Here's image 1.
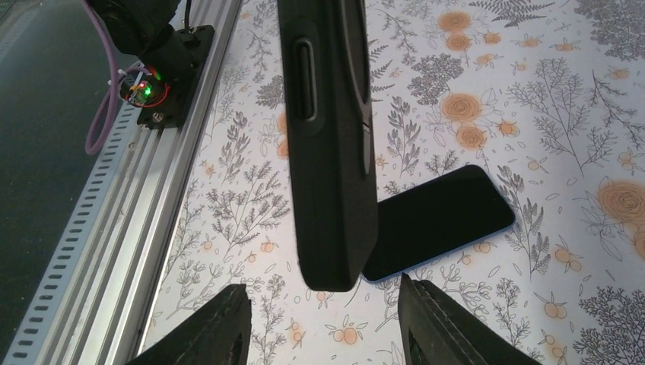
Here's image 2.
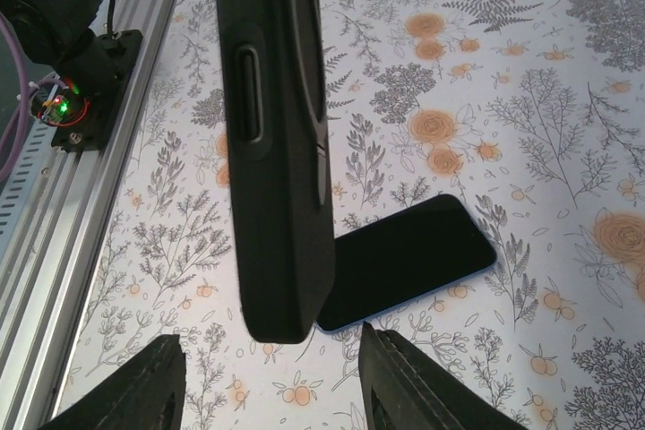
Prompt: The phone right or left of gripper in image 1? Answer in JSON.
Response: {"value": "right"}

